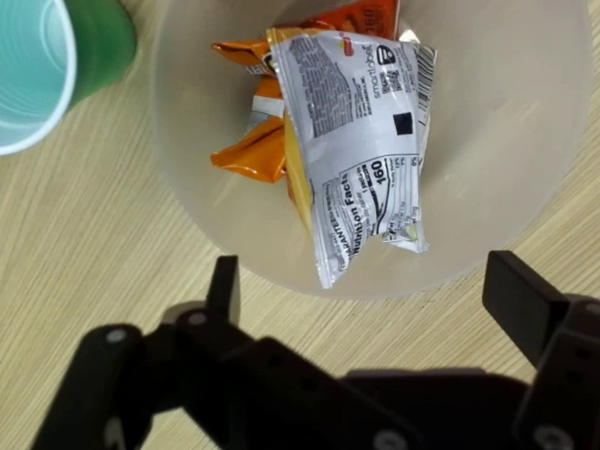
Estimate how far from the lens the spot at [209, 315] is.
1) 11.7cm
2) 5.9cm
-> 1
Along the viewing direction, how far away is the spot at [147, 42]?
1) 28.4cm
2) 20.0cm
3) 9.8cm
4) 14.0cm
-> 1
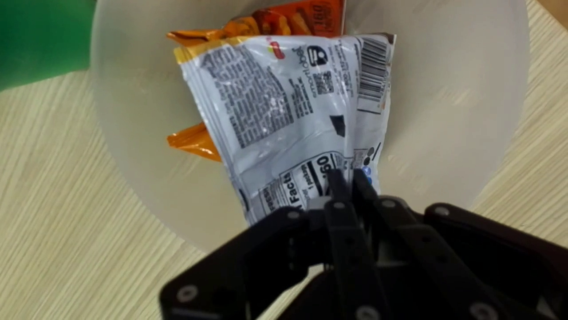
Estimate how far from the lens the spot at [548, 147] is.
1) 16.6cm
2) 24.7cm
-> 2
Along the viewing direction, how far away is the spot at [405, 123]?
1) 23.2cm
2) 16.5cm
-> 1
